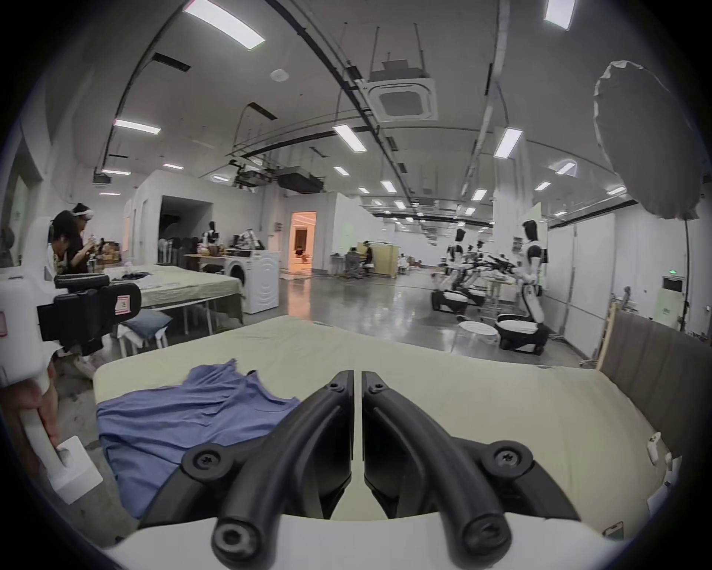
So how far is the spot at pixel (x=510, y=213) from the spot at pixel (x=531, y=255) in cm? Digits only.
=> 405
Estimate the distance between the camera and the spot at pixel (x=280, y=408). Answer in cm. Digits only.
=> 48
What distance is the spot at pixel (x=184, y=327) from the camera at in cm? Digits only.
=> 162
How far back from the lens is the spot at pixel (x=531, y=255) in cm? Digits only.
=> 181
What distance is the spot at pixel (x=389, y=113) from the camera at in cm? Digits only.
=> 266
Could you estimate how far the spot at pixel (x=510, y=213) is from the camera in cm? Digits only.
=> 467
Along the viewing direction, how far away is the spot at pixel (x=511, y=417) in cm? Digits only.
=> 45
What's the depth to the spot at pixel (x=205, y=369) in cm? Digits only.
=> 54
